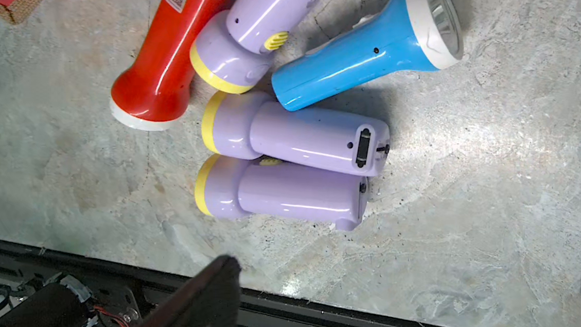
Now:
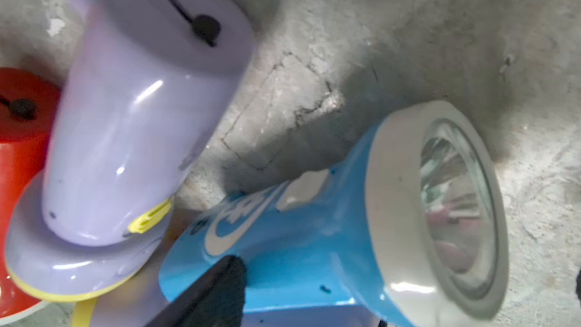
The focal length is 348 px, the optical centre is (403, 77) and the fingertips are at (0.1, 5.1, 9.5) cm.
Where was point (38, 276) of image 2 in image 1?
[215, 59]
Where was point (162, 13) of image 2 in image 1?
out of view
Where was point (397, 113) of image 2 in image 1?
out of view
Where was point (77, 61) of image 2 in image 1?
out of view
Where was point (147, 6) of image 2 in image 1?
out of view
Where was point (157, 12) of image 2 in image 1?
out of view
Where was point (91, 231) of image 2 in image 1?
[251, 36]
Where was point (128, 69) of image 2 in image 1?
out of view
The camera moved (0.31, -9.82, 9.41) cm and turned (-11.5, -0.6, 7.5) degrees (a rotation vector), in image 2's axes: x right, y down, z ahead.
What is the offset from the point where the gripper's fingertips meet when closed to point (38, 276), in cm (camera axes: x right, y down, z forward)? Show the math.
Same point in image 1: (215, 59)
Lens distortion: small
Without the rotation = (215, 59) rotated by (11.5, 0.6, -7.5) degrees = (210, 13)
Disparity in y = 13 − 276 = -263 px
Pixels from centre = 13 − 77 = -64 px
Depth = (focal length × move down − pixels from centre × move ahead) / disparity = (348 × (-9.82) − (-64) × 9.41) / (-263) = (-3417.36 − (-602.24)) / (-263) = -2815.12 / (-263) = 10.7 cm
Right of the camera ≈ -11.3 cm
Down from the camera ≈ 5.7 cm
From the fingertips = (right, down, depth) − fingertips = (-11.3, 5.7, 10.7) − (0.1, 5.1, 9.5) = (-11.4, 0.6, 1.2) cm
Between the fingers? no
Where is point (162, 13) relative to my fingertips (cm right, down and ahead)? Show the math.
Same point in image 1: out of view, so can't triangulate
Estimated depth ≈ 8.0 cm
Right of the camera = (x − centre x) × depth / focal length = (162 − 403) × 8.0 / 348 = -5.5 cm
Down from the camera = (y − centre y) × depth / focal length = (13 − 77) × 8.0 / 348 = -1.5 cm
From the fingertips = (right, down, depth) − fingertips = (-5.5, -1.5, 8.0) − (0.1, 5.1, 9.5) = (-5.6, -6.6, -1.5) cm
Between the fingers? no
